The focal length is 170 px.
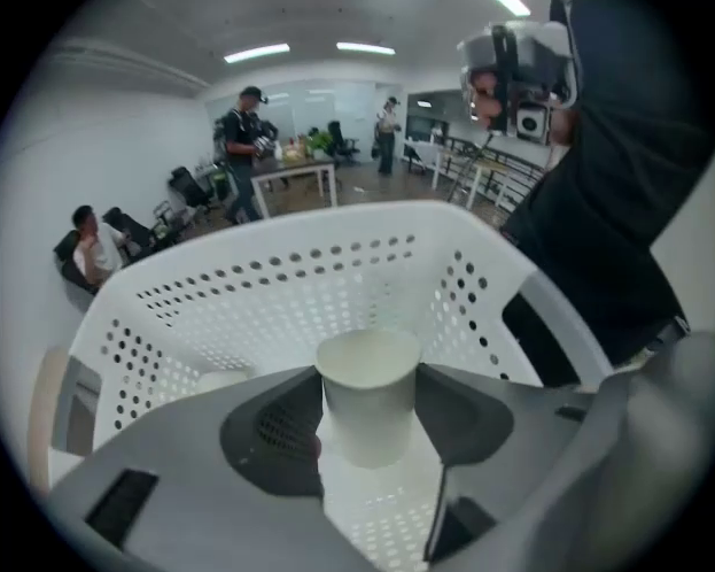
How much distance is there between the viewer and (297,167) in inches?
52.31

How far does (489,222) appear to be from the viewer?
2263mm

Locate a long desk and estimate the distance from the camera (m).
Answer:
(293, 167), 1.319 m

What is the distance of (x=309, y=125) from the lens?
132.03 inches

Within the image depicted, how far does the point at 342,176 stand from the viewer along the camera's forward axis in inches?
136.33

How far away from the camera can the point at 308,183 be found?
3.20 m

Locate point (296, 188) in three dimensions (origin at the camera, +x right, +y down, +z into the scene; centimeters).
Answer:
(-118.5, -186.9, 299.9)

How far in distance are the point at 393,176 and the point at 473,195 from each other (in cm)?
191.9

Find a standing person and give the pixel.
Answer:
(240,132)

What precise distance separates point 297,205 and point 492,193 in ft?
12.37

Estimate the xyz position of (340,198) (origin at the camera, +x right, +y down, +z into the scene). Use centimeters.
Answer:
(-29.2, -145.5, 267.9)

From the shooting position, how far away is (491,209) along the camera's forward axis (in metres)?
2.55

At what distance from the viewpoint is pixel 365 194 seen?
2.77 meters

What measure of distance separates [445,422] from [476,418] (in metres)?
0.02

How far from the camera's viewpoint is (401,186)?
3070 millimetres

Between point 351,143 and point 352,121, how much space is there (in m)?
0.63
